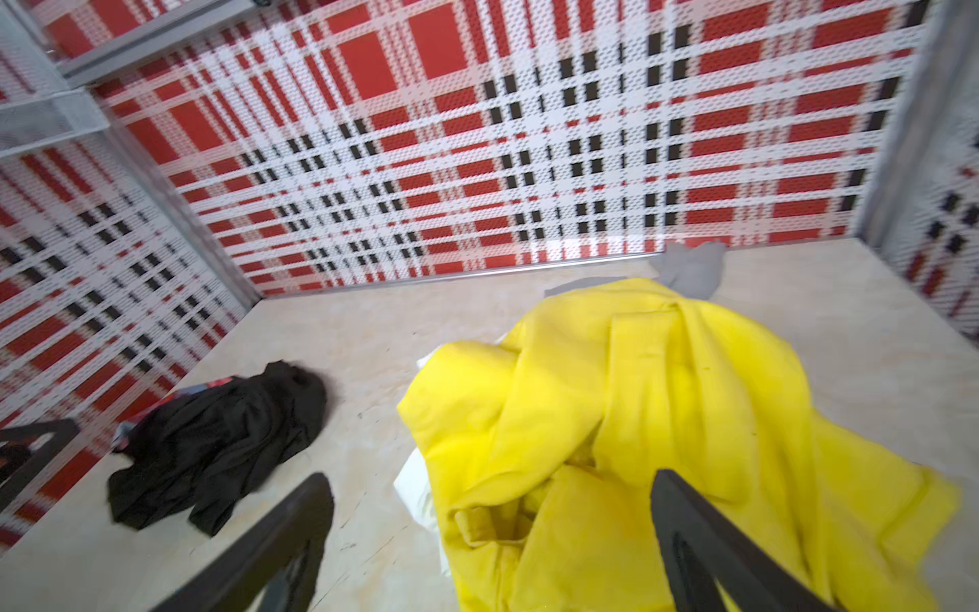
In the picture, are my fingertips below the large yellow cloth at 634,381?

Yes

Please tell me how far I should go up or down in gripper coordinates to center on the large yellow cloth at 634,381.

Down 7.9 cm

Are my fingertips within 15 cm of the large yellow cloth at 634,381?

No

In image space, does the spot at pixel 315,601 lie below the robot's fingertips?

Yes

